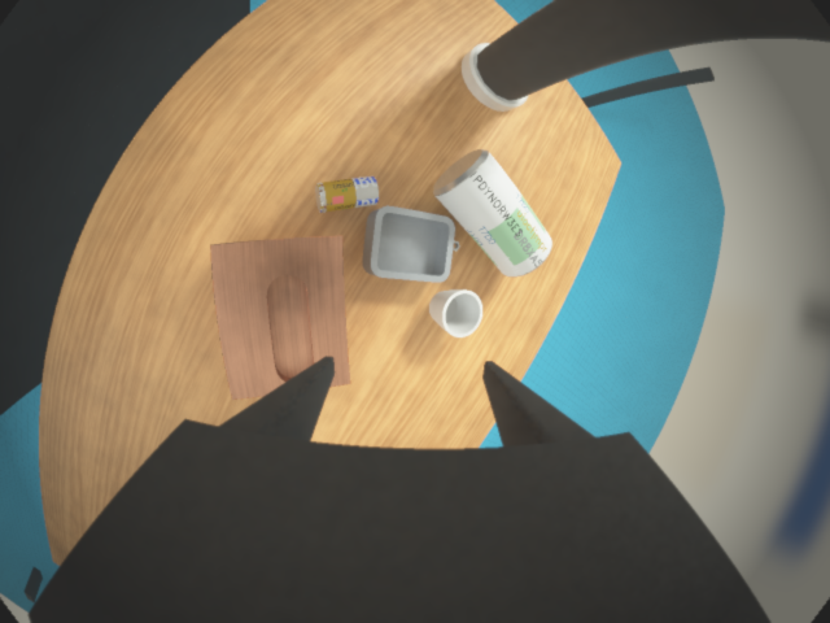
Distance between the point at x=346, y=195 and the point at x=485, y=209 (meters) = 0.118
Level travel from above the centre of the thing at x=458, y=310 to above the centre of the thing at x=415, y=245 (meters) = 0.077
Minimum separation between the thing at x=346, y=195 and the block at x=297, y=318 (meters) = 0.021
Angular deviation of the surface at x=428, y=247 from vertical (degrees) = 89
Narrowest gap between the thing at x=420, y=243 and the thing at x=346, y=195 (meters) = 0.004
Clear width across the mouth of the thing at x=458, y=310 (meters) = 0.039
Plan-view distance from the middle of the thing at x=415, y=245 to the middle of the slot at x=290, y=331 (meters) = 0.125
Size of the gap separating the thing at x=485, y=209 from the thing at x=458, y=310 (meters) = 0.043
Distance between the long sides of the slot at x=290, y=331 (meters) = 0.030
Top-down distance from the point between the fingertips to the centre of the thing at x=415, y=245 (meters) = 0.083
